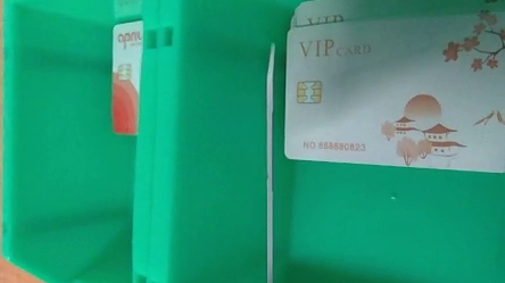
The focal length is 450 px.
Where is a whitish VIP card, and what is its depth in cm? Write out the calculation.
Location: (411, 92)
Opposite edges: (397, 165), (406, 19)
Apparent span = sqrt((406 - 397)**2 + (165 - 19)**2) = 146 px
Actual span ~ 5.2 cm
Depth = focal length * actual span / apparent span = 450 * 5.2 / 146 = 16.0 cm
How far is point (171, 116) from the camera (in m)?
0.150
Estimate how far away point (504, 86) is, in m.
0.140
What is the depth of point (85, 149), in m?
0.254
